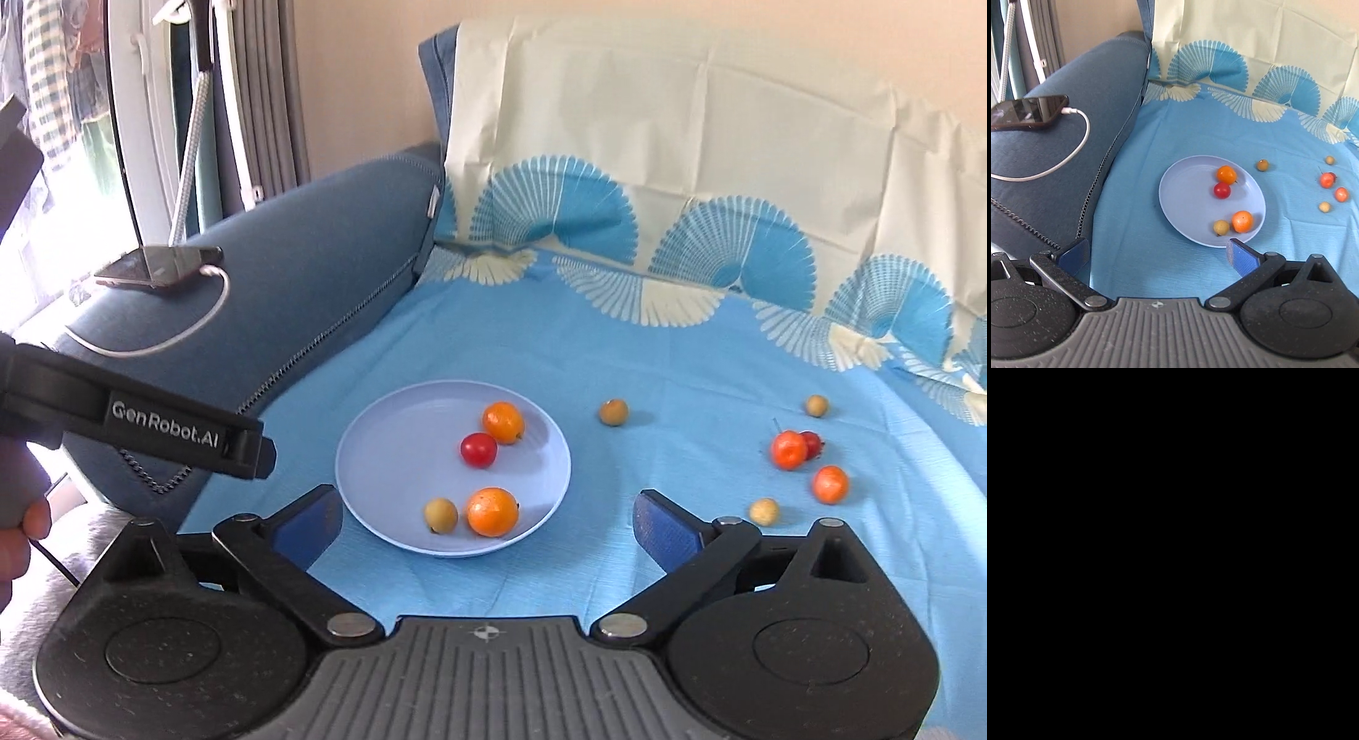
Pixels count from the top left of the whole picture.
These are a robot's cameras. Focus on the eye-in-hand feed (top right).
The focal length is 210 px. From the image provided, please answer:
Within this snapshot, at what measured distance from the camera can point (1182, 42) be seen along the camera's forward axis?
524mm

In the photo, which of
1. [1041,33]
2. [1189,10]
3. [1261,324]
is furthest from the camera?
[1041,33]

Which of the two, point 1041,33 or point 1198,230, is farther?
point 1041,33

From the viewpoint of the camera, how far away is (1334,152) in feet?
1.706

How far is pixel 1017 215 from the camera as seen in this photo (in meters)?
0.179

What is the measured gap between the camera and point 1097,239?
10.87 inches

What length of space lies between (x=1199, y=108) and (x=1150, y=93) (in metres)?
0.155

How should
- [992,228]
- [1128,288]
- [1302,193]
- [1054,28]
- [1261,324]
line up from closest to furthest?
[1261,324]
[992,228]
[1128,288]
[1302,193]
[1054,28]

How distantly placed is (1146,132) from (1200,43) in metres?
0.338

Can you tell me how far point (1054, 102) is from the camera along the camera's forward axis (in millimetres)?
250

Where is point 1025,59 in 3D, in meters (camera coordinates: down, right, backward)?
(-0.454, -0.521, -0.511)

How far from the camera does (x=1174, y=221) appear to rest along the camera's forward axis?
328mm

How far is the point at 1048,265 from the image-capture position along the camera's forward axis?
70 mm

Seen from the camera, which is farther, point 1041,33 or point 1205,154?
point 1041,33

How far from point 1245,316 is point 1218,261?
0.271 meters

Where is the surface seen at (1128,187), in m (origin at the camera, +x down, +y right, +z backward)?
(0.006, -0.080, -0.361)

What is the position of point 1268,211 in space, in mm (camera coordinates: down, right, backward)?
(52, 180, -376)

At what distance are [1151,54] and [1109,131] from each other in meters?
0.351

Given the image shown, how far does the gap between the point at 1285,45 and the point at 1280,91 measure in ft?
0.546

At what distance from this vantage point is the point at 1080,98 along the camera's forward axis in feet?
0.998

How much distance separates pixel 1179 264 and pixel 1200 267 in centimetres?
3.2

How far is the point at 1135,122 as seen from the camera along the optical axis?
50.3 centimetres
